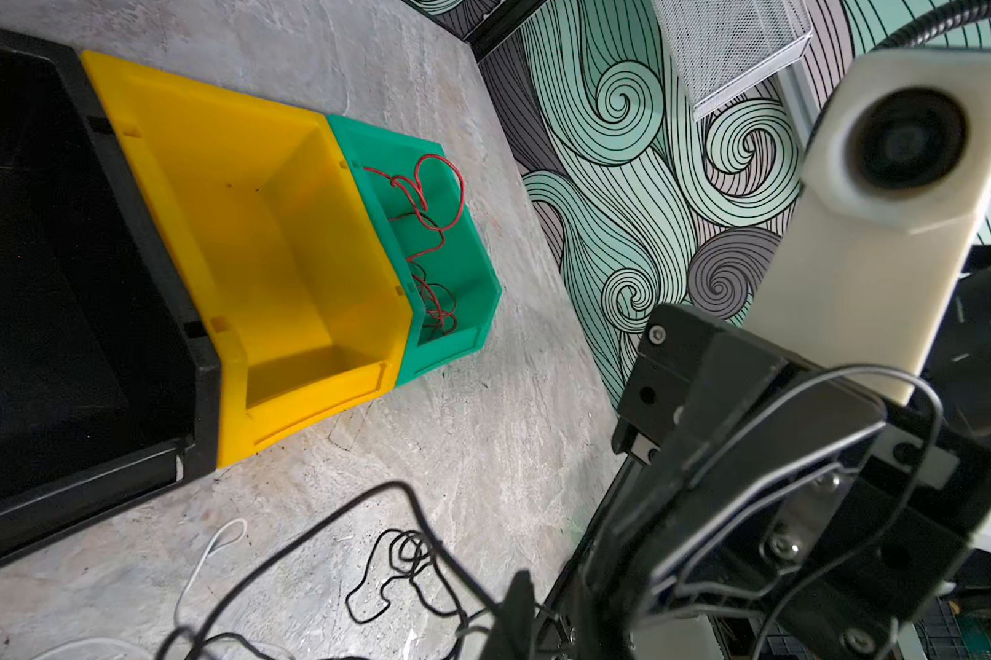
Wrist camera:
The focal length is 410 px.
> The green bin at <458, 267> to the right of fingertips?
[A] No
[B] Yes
A
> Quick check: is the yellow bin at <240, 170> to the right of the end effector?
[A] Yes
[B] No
B
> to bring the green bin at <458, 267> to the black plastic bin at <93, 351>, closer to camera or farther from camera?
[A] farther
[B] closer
B
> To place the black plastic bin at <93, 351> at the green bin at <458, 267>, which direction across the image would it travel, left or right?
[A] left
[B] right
B
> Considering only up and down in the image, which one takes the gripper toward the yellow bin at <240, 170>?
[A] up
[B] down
A
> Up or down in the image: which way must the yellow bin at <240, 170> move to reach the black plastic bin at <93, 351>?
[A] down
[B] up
A
